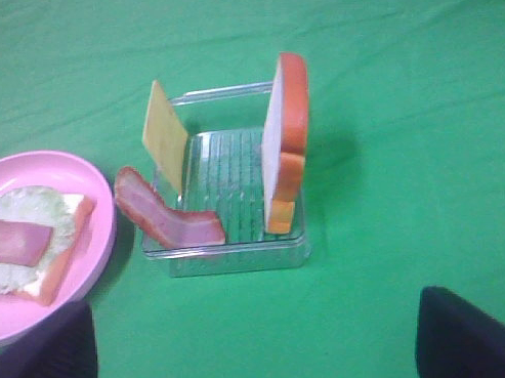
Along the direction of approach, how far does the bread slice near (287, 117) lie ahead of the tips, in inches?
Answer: 10.0 in
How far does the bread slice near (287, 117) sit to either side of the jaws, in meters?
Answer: 0.033 m to the right
